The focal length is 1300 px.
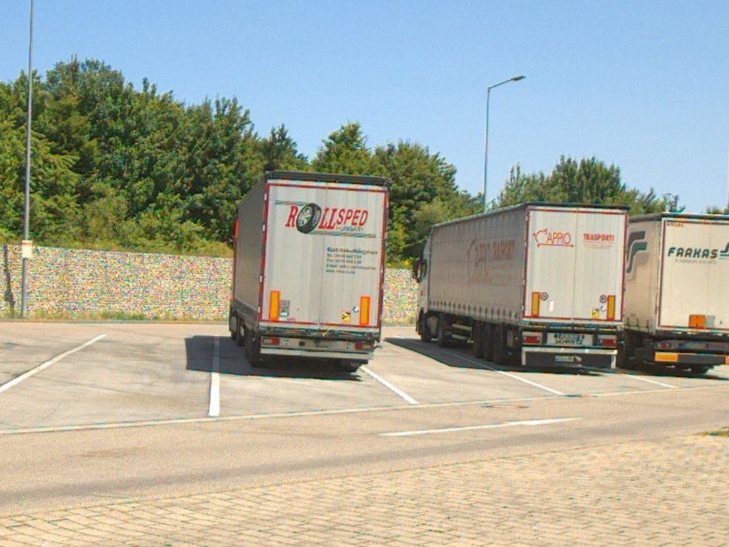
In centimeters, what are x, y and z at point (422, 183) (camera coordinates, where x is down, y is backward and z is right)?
(-464, -7212, 313)

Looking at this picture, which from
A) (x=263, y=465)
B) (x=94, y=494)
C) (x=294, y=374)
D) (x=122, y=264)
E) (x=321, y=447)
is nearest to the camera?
(x=94, y=494)

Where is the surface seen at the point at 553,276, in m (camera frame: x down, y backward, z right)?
(0.08, -32.67, 4.62)

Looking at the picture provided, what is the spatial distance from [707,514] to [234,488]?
136 inches

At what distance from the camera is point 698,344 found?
34240 mm

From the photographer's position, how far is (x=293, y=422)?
17.8 meters

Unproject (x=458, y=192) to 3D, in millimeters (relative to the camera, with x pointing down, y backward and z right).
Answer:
(-4380, -75249, 5314)

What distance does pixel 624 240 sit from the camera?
33.0 meters

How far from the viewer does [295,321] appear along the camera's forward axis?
26.6 m

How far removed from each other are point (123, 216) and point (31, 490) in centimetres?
4595

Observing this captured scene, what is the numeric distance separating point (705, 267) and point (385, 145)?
136 feet

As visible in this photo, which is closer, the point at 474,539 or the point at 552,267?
the point at 474,539

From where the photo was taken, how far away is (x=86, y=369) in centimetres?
2567

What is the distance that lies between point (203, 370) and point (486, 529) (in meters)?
19.0

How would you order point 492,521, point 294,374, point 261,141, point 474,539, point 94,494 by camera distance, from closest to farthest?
point 474,539
point 492,521
point 94,494
point 294,374
point 261,141

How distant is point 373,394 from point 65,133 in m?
34.3

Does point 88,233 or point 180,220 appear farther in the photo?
point 180,220

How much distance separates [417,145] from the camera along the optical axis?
76122 mm

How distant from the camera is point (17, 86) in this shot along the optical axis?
55.1m

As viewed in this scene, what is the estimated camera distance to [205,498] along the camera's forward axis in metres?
9.25

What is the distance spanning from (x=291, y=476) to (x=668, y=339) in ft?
78.2

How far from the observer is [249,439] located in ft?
50.0

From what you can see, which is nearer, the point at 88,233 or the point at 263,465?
the point at 263,465
